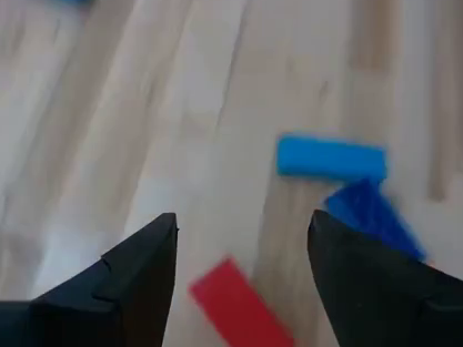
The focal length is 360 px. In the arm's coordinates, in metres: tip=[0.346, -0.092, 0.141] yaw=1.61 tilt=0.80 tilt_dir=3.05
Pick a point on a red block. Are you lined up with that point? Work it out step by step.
Red block: at (242, 315)
Spot straight below the gripper: (202, 279)
Offset right in the picture ≈ 0.021 m
Offset up in the picture ≈ -0.019 m
Picture right, in the arm's axes = (cos(yaw), sin(yaw)) = (cos(1.61), sin(1.61)) = (-0.039, 0.999)
Picture up, in the arm's axes = (-sin(yaw), cos(yaw)) = (-0.999, -0.039)
Move = offset right · picture right + offset up · picture up = 0.021 · (-0.039, 0.999) + (-0.019) · (-0.999, -0.039) = (0.018, 0.022) m
Target = tip + move = (0.346, -0.092) + (0.018, 0.022) = (0.364, -0.070) m
Distance to move = √(0.018² + 0.022²) = 0.028 m
Lined up (within 0.02 m)? 0.028 ≥ 0.02, so no
